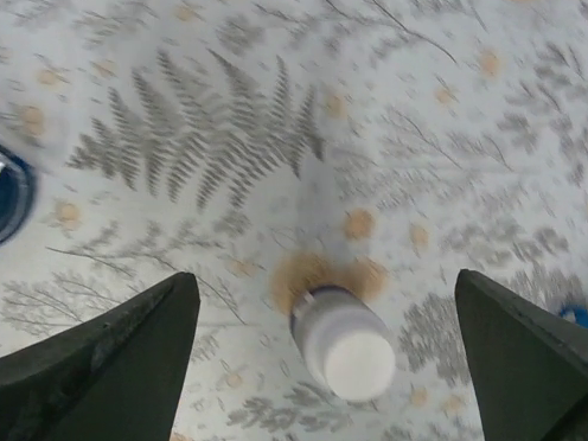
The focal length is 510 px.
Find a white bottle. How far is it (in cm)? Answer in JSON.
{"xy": [339, 332], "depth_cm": 26.8}
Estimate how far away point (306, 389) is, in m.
0.354
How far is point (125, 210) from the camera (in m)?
0.316
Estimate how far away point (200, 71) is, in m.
0.318
